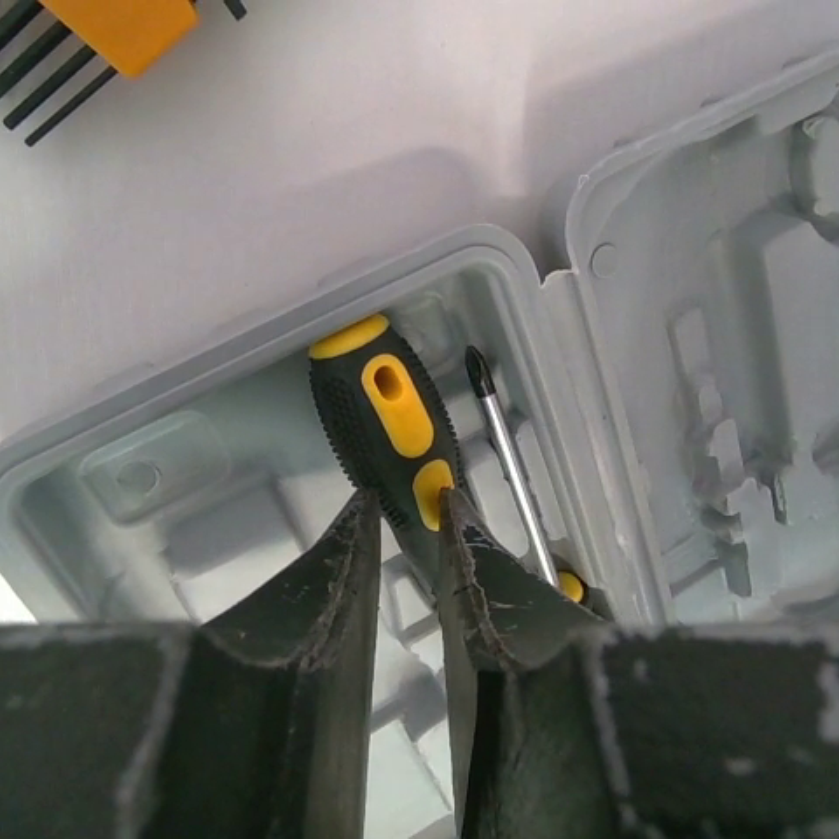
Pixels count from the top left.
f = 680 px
Operator: Sighting down the gripper, is the yellow-and-black screwdriver @ [383, 415] within 0.04 m of that line?
Robot: yes
Operator: How far should the end effector advance along its axis to be level with the case @ [733, 371]? Round it.
Robot: 0.05 m
Operator: Exercise: find the lateral displacement from the fingertips to the case @ [733, 371]. Round it.
Robot: right by 0.09 m
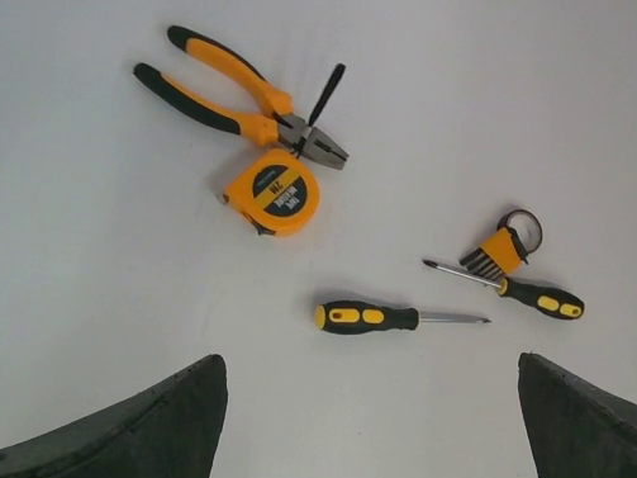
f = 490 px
Operator: Sighting down the gripper, is the orange-handled pliers @ [269, 127] within 0.04 m of that line?
Robot: no
Operator: How far should the end effector advance along its axis to be level with the tape measure @ [275, 193]? Round it.
Robot: 0.21 m
Operator: Exercise: find the lateral displacement from the fingertips to the yellow-and-black screwdriver @ [556, 303]. Round it.
Robot: right by 0.16 m
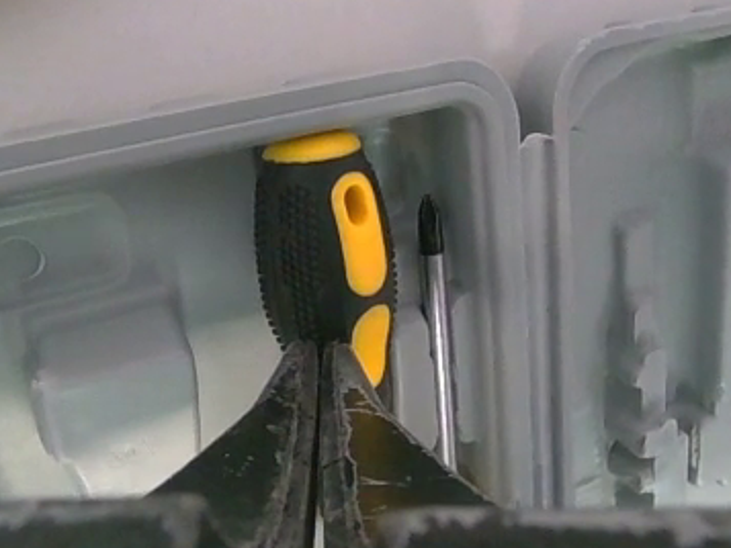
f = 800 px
Operator: Sighting down the gripper, is the yellow-and-black screwdriver @ [326, 262] within 0.03 m of that line?
Robot: yes
Operator: How far should the end effector advance along its axis to be level with the case @ [695, 320]? Round it.
Robot: 0.04 m
Operator: Exercise: find the lateral displacement from the fingertips to the case @ [695, 320]. Round it.
Robot: right by 0.10 m
